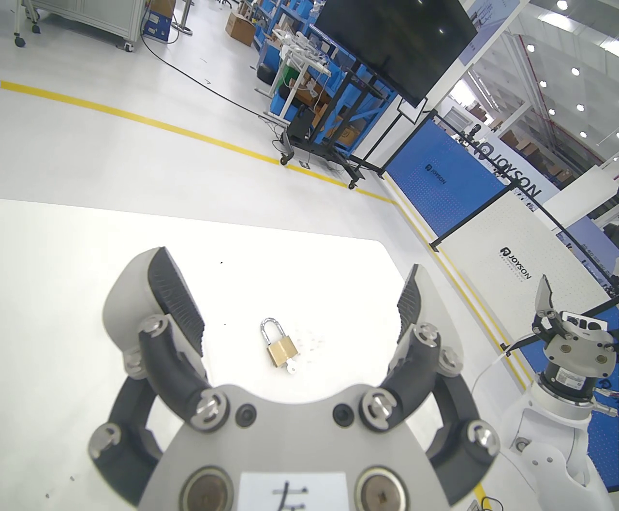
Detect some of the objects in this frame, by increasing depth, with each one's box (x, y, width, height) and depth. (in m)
white small table: [0, 200, 403, 311]; 0.224 m
brass padlock: [261, 317, 37, 57]; 0.368 m
large black monitor: [315, 0, 162, 106]; 1.786 m
blue box: [143, 11, 29, 31]; 2.415 m
black monitor stand: [280, 61, 105, 128]; 2.428 m
white partition panel: [439, 194, 169, 146]; 2.489 m
white small table: [255, 30, 76, 95]; 2.638 m
cardboard box: [289, 74, 42, 33]; 2.796 m
blue box: [270, 91, 28, 31]; 2.887 m
blue partition panel: [386, 121, 118, 115]; 3.030 m
blue box: [257, 40, 23, 31]; 3.596 m
cardboard box: [225, 12, 31, 34]; 4.262 m

